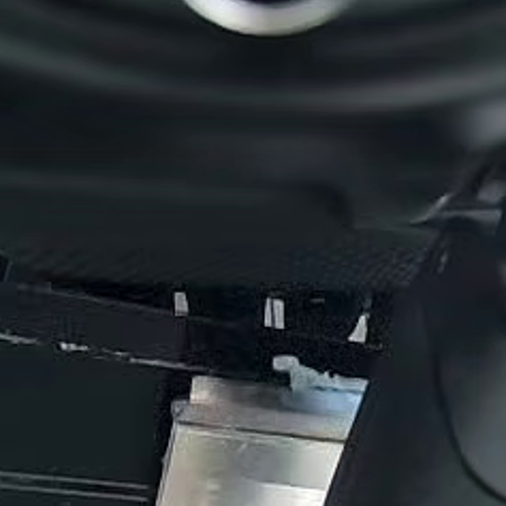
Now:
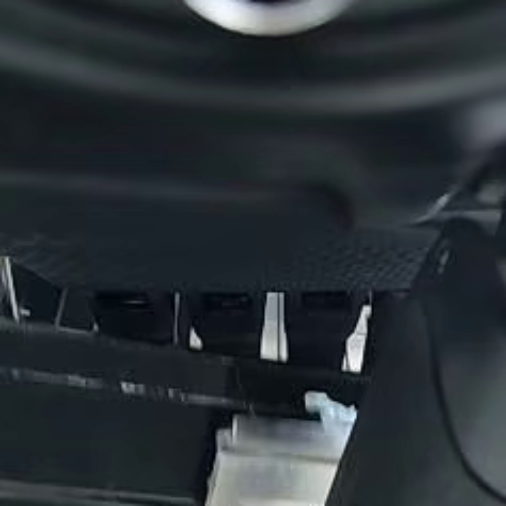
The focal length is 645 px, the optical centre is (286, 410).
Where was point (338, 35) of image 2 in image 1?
on the gripper
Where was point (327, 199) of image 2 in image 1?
on the gripper
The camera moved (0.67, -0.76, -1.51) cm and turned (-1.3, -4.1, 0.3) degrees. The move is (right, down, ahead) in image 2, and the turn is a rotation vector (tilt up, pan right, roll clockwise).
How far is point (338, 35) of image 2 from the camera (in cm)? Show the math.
Match in image 1: it moves with the camera, so can't triangulate
Depth ≈ 4.7 cm
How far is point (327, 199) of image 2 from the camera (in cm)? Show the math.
Match in image 1: it moves with the camera, so can't triangulate
Depth ≈ 5.8 cm
